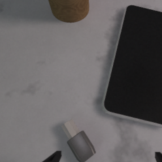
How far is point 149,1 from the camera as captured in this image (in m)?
0.220

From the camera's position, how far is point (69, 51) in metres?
0.198

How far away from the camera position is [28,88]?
7.24 inches

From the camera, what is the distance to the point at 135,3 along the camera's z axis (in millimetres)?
221

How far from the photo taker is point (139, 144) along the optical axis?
0.501ft

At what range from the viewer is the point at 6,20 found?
22.0 cm

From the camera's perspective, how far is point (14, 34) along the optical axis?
21.1 centimetres
